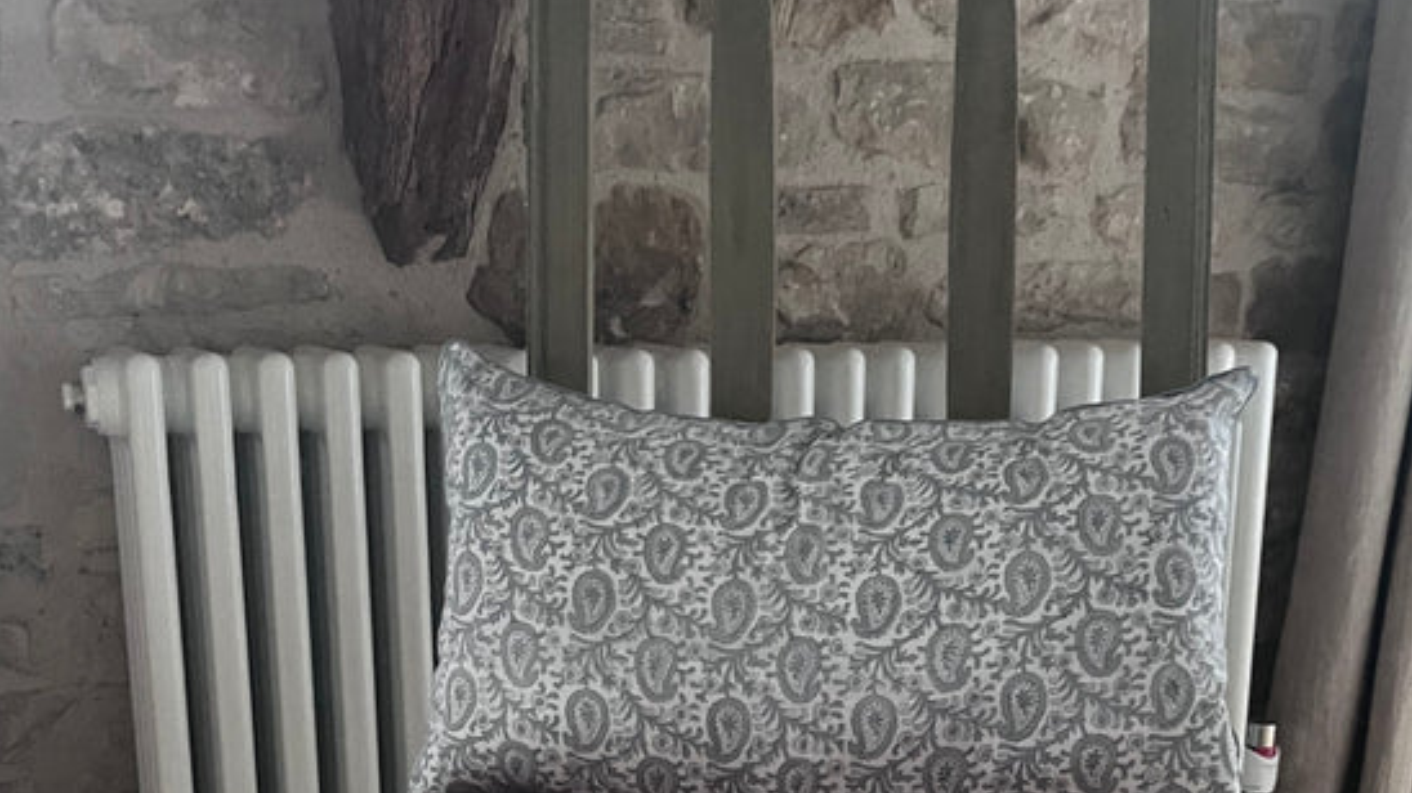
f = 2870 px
Looking at the surface at column 1173, row 341 and the radiator at column 354, row 557, what sits nearer the lens is the surface at column 1173, row 341.
The distance between the lens and the stone block at column 114, row 189 is 207 cm.
For the surface at column 91, row 773 versus the surface at column 727, row 642, the deeper object is the surface at column 91, row 773.
The paisley cushion at column 838, row 616 is at a depth of 167 cm.
The paisley cushion at column 838, row 616 and the surface at column 727, row 642 are 7 cm apart.
The z-distance from the camera to the surface at column 954, row 562 is 167 cm.
